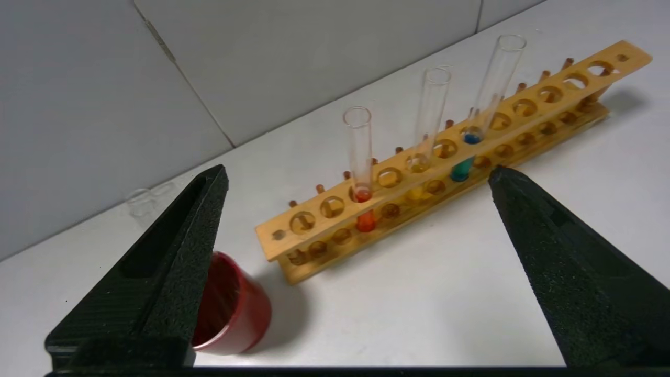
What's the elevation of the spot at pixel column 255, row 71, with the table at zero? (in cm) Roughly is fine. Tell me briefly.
Its height is 10 centimetres.

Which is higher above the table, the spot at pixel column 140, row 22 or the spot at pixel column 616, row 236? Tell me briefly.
It's the spot at pixel column 140, row 22.

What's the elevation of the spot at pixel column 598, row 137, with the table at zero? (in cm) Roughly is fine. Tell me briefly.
It's 0 centimetres up.

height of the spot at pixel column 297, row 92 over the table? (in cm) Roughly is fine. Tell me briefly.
It's 4 centimetres up.

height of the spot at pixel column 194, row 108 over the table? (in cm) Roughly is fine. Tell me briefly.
Its height is 9 centimetres.

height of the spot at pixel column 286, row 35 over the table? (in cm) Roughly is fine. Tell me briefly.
It's 13 centimetres up.

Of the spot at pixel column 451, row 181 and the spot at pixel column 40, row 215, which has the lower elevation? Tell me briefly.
It's the spot at pixel column 451, row 181.

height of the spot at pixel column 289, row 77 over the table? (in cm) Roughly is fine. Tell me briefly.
Its height is 7 centimetres.

